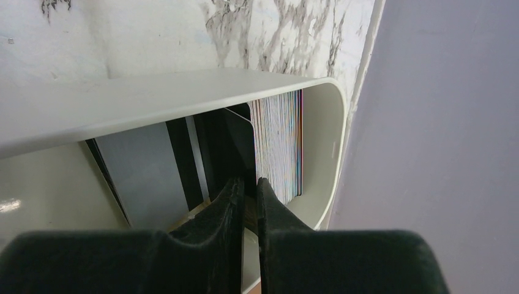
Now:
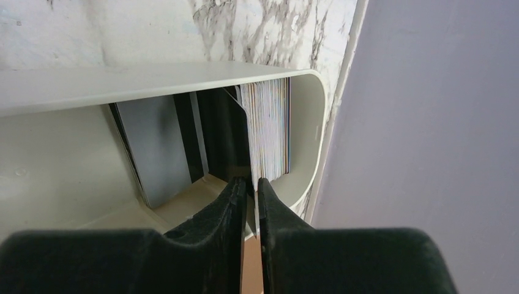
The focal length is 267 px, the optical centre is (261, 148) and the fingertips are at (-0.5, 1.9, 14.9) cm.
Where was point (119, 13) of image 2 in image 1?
[125, 25]
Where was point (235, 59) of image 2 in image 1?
[251, 68]
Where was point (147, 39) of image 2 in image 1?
[156, 52]
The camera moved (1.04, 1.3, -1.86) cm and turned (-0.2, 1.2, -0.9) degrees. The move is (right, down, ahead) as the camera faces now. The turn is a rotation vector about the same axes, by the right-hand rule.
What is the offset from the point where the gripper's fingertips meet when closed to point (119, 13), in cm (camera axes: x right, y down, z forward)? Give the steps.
Same point in image 1: (125, 25)
Lens distortion: small
With the camera's turn undone = (125, 25) rotated by (0.2, -1.2, 0.9) degrees = (120, 20)
Disparity in y = 20 - 13 = 7 px, too small to triangulate
Depth: about 14.8 cm
Right of the camera: about -8.0 cm
Down from the camera: about -7.6 cm
Offset = (right, down, depth) - fingertips = (-8.0, -7.6, 14.8) - (-0.5, 1.9, 14.9) = (-7.5, -9.5, -0.1) cm
If I closed now, would that point be between the fingertips? no
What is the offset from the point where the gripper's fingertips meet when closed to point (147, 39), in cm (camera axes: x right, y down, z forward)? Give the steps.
Same point in image 1: (156, 52)
Lens distortion: small
With the camera's turn undone = (156, 52) rotated by (0.2, -1.2, 0.9) degrees = (151, 48)
Disparity in y = 48 - 39 = 9 px, too small to triangulate
Depth: about 16.4 cm
Right of the camera = (x - centre x) * depth / focal length = (147 - 261) * 16.4 / 267 = -7.0 cm
Down from the camera = (y - centre y) * depth / focal length = (39 - 148) * 16.4 / 267 = -6.7 cm
Offset = (right, down, depth) - fingertips = (-7.0, -6.7, 16.4) - (-0.5, 1.9, 14.9) = (-6.5, -8.6, 1.5) cm
If I closed now, would that point be between the fingertips? no
